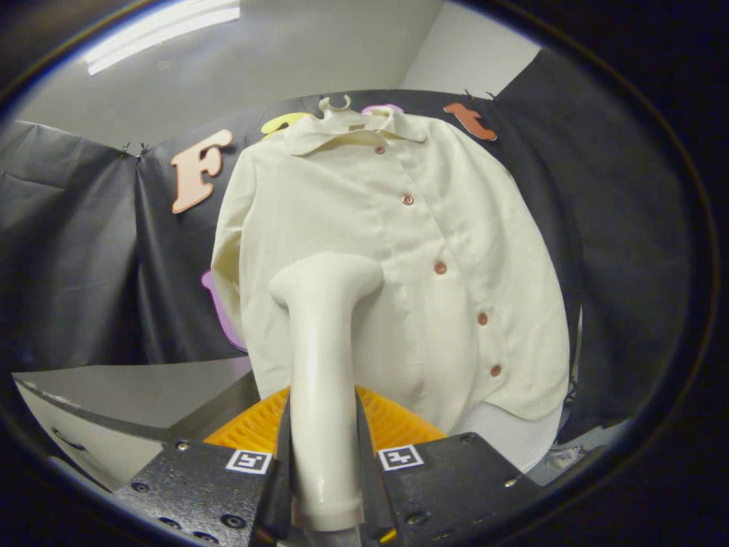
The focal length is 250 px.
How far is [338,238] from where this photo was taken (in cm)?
26.8

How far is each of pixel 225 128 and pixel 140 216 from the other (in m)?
0.496

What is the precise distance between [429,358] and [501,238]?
0.671 ft

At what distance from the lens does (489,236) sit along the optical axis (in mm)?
297

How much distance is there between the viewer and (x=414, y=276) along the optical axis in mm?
265

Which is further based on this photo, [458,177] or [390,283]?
[458,177]

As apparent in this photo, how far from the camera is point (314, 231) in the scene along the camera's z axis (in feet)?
0.880

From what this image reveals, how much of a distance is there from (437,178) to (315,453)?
0.362 metres

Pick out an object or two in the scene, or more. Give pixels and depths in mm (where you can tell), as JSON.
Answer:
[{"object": "hanging cream shirt", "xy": [443, 228], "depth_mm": 292}, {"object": "garment steamer", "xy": [321, 365]}]

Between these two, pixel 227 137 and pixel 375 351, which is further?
pixel 227 137

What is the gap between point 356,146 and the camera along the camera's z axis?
0.314 metres

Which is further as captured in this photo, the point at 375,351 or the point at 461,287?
the point at 461,287

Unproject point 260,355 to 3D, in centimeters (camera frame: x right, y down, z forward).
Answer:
(-10.4, 9.6, 22.4)

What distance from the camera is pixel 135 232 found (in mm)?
534

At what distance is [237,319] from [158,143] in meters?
1.101

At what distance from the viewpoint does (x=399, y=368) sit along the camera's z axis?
0.763ft

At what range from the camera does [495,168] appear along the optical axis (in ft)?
1.113

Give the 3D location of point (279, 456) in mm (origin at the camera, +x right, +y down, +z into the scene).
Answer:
(-28, 78, 64)
